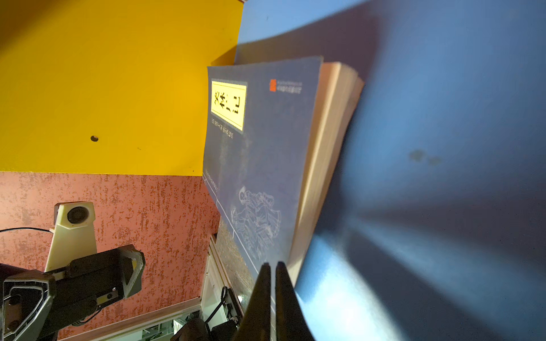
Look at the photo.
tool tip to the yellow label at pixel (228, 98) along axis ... 11.6 centimetres.
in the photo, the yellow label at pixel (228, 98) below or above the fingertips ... Above.
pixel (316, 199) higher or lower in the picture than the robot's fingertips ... Higher.
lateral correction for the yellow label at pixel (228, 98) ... Left.
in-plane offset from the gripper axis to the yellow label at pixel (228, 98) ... 3.4 centimetres to the left, 6.1 centimetres up.
